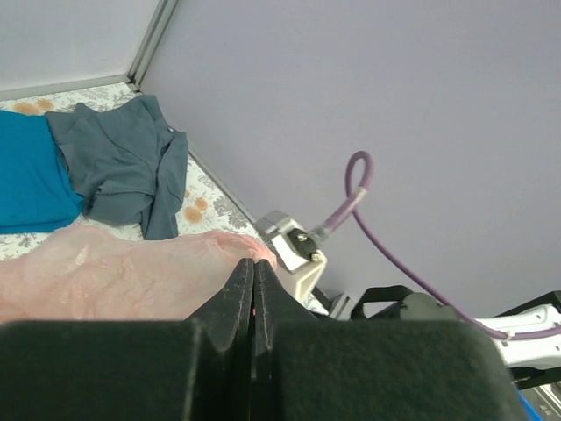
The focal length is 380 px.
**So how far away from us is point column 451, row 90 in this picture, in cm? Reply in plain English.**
The estimated depth of point column 451, row 90 from the camera is 63.9 cm.

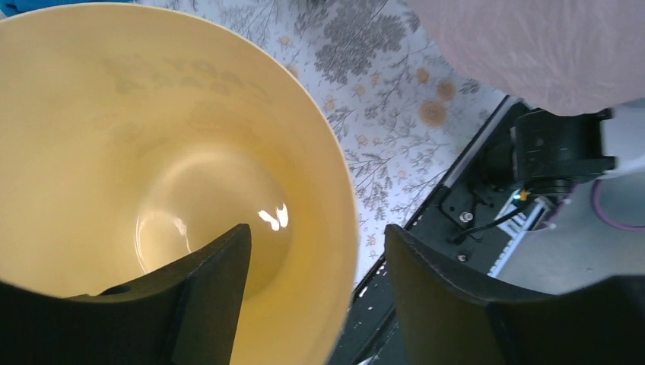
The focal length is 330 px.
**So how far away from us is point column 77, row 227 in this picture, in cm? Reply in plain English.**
The estimated depth of point column 77, row 227 from the camera is 25.1 cm.

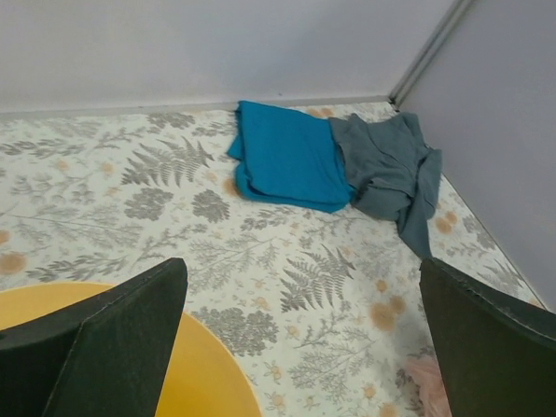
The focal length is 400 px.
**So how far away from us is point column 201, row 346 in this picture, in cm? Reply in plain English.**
The estimated depth of point column 201, row 346 from the camera is 26.9 cm.

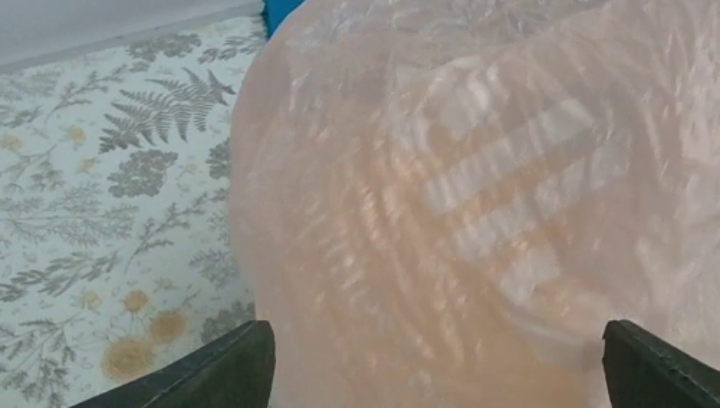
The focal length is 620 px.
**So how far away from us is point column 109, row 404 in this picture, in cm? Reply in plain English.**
The estimated depth of point column 109, row 404 from the camera is 9.7 cm.

